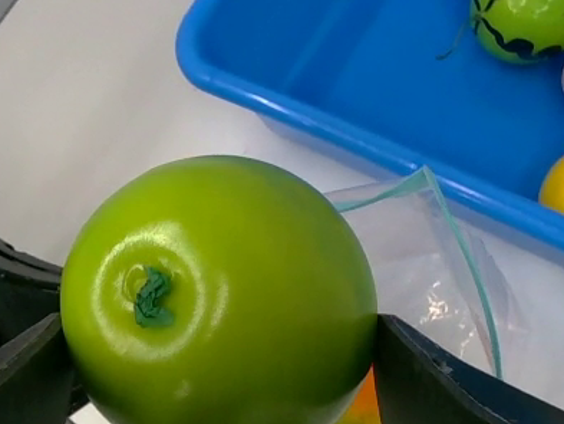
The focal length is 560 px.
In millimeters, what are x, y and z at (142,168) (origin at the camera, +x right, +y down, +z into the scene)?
(-129, -39, 514)

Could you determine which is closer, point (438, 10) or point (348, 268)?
point (348, 268)

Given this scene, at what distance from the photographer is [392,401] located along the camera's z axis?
4.96 inches

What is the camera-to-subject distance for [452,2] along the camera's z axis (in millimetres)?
496

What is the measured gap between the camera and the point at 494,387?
9.7 centimetres

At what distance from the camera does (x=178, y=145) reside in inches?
20.22

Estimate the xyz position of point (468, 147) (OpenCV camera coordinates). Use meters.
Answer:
(0.143, -0.049, 0.449)

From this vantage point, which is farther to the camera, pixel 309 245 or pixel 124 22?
pixel 124 22

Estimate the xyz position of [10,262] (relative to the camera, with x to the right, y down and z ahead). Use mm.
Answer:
(-103, 19, 205)

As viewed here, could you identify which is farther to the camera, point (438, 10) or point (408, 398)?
point (438, 10)

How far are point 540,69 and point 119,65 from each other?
37.8 centimetres

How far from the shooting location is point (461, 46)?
0.480 metres

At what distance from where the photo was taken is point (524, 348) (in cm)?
39.5

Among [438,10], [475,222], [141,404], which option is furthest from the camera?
[438,10]

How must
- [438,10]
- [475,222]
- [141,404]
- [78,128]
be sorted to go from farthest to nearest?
[78,128], [438,10], [475,222], [141,404]

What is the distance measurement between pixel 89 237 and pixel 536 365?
0.357 meters

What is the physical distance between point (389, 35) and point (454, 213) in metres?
0.173

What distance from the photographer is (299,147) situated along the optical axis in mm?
485

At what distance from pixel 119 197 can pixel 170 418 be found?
0.166 ft

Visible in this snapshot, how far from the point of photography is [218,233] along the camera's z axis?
0.381 ft

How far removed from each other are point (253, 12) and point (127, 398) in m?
0.370

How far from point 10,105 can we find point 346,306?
1.837ft

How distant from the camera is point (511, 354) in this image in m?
0.395
